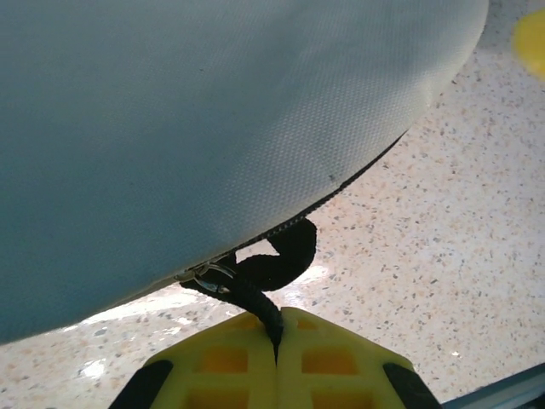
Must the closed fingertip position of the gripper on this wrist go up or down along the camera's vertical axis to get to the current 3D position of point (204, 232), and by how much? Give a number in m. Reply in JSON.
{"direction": "up", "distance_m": 0.028}

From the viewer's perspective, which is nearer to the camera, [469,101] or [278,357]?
[278,357]

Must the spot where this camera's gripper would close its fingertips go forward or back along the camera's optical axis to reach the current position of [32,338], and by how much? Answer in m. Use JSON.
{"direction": "forward", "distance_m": 0.044}

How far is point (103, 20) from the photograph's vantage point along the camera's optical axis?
0.125 meters

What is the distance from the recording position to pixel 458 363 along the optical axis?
0.239m

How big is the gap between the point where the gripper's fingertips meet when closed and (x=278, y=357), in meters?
0.029

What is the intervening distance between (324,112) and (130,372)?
14.7 centimetres

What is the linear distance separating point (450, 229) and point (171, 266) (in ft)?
0.651

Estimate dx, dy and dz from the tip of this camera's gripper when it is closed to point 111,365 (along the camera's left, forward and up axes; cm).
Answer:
(7.5, 5.8, -4.0)

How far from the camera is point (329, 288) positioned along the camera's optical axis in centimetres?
18.8

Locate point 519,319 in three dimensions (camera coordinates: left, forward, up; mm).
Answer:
(-195, 258, -91)

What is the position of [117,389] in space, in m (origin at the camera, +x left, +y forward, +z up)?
(0.072, 0.153, -0.087)

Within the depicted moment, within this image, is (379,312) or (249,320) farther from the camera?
(379,312)

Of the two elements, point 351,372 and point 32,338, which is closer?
point 351,372

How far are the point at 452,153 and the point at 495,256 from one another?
8.9 centimetres

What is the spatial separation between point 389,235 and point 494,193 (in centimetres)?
9.1

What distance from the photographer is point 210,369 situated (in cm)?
7.1

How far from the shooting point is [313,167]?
0.079 m

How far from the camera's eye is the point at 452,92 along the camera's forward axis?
19.8 cm

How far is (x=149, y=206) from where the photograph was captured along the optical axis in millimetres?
81

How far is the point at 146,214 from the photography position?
79mm

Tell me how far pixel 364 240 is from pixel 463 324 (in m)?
0.114

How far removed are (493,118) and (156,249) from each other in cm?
23.1

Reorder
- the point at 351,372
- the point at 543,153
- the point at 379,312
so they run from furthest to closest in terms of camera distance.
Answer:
1. the point at 543,153
2. the point at 379,312
3. the point at 351,372

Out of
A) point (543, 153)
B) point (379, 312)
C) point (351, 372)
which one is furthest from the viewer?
point (543, 153)

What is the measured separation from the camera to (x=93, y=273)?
0.239 feet

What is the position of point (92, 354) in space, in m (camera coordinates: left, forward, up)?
(0.080, 0.147, -0.067)
